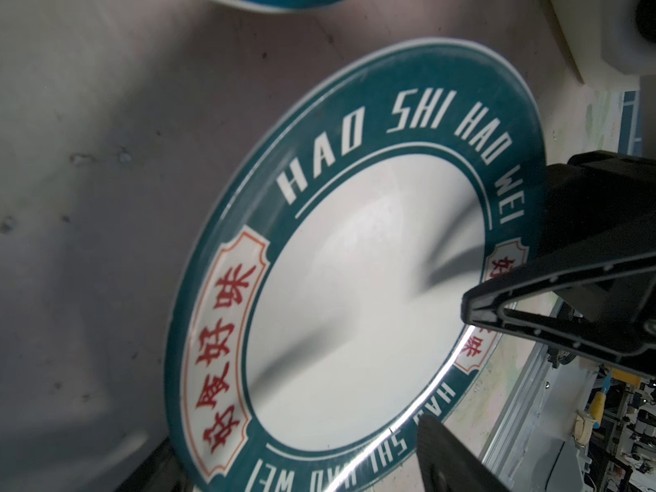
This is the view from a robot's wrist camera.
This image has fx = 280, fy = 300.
How distant is the green-lettered plate near (350, 320) from pixel (458, 436)? Answer: 0.213 m
how about pixel (207, 476), is it farther than 0.2 m from the camera Answer: No
camera to the green-lettered plate near (350, 320) distance pls Answer: 0.114 m
Range to pixel (381, 114)? Answer: 0.078 m
Range to pixel (468, 54)? Answer: 0.084 m
